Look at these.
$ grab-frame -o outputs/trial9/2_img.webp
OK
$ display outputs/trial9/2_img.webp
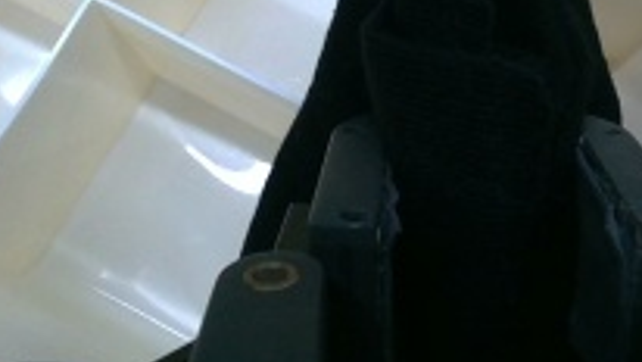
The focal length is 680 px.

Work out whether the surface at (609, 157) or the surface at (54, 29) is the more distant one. The surface at (54, 29).
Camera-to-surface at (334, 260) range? 7.5 centimeters.
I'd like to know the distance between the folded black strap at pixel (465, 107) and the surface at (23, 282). 13.6 centimeters.
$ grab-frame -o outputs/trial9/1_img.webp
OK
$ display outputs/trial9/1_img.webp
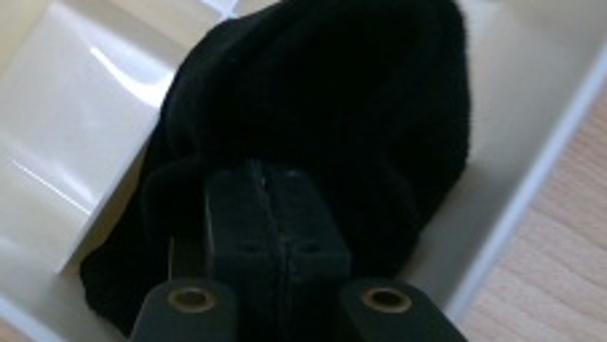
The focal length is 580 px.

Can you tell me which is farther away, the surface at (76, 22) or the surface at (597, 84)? The surface at (76, 22).
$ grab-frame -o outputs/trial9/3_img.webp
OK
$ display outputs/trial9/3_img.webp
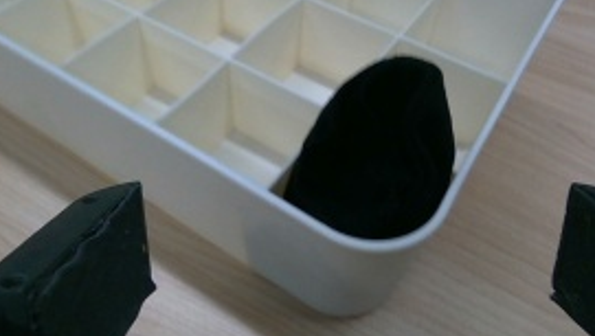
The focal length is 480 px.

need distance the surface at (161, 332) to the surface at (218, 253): 4.1 centimeters.
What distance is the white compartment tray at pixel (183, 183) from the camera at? 17.6 centimeters.
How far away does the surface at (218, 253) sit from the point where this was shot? 21.4 centimeters.
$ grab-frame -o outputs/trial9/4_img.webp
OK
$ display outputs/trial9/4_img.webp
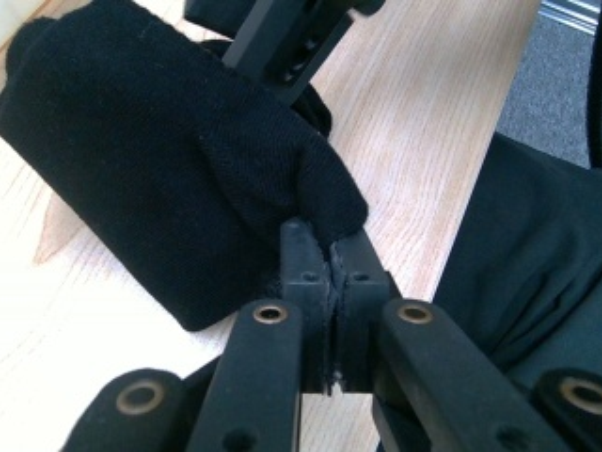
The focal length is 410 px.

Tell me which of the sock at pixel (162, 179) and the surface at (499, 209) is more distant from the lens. The surface at (499, 209).
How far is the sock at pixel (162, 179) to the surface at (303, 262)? 5.0 centimeters.
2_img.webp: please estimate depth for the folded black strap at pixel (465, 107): 7.8 centimeters.
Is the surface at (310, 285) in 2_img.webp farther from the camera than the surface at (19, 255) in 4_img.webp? No.
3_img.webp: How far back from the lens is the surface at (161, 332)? 19.2 centimeters.
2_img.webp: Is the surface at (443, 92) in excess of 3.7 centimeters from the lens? Yes.
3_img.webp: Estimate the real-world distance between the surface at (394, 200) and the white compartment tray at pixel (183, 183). 7.7 centimeters.
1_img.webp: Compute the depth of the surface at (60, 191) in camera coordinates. 15.6 centimeters.
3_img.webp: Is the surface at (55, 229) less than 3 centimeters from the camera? No.
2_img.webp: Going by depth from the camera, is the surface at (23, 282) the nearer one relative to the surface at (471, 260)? No.
